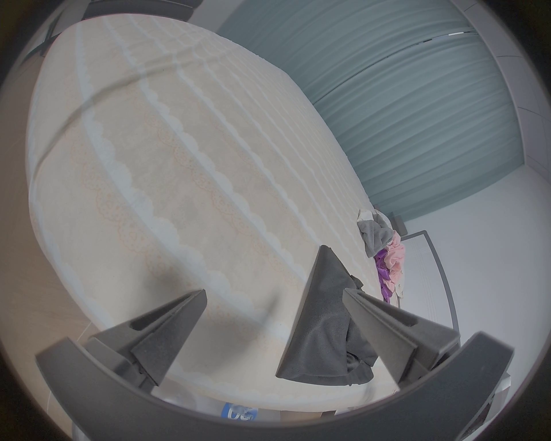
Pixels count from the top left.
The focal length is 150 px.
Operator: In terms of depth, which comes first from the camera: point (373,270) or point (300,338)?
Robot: Comparing point (373,270) and point (300,338), the smaller distance from the camera belongs to point (300,338).
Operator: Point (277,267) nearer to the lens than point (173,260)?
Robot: No
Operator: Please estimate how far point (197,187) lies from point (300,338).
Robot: As the crow flies, point (197,187) to point (300,338) is 17.8 cm.
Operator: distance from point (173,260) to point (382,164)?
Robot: The estimated distance from point (382,164) to point (173,260) is 178.1 cm.
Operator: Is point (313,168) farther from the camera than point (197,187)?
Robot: Yes
